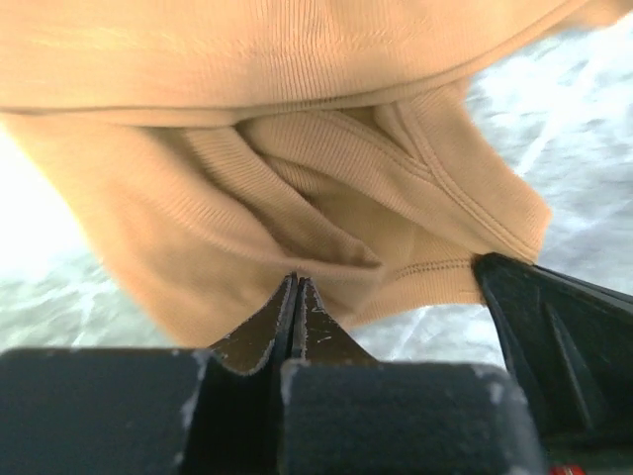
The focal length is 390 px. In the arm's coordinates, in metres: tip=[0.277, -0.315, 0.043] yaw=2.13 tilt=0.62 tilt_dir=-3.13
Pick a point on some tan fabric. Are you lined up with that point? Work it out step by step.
Tan fabric: at (229, 143)
Spot straight below the gripper: (290, 273)
Error right in the image ~ -0.020 m
Error up in the image ~ 0.053 m
Image right, in the arm's axes = (cos(yaw), sin(yaw)) = (cos(2.13), sin(2.13)) = (-0.531, 0.848)
Image up, in the arm's axes = (-sin(yaw), cos(yaw)) = (-0.848, -0.531)
Move = error right * image right + error up * image up = -0.020 * (-0.531, 0.848) + 0.053 * (-0.848, -0.531) = (-0.034, -0.045) m
Goal = tip + move = (0.277, -0.315) + (-0.034, -0.045) = (0.243, -0.360) m
Length of the move = sqrt((-0.034)**2 + (-0.045)**2) = 0.056 m
Lined up (within 0.02 m)? 0.056 >= 0.02, so no
